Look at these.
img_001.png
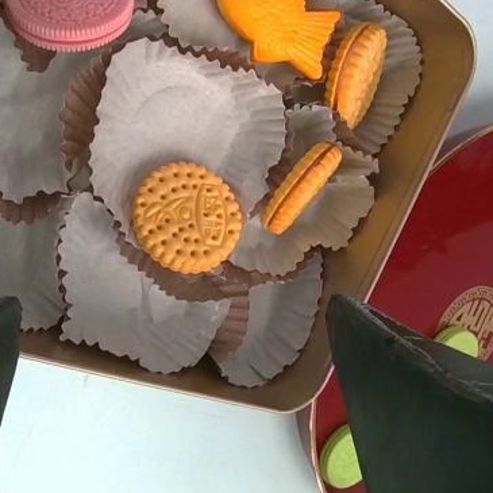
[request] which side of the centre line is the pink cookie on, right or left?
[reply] Left.
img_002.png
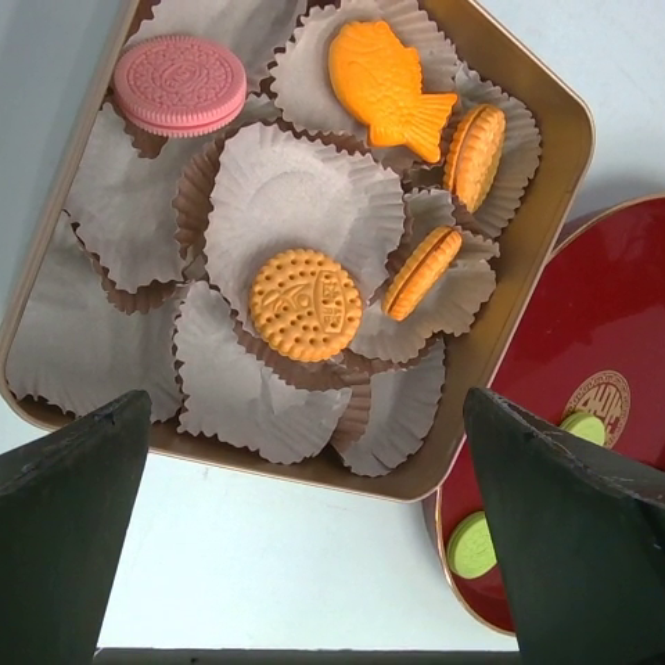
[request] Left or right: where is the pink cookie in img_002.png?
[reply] Left.
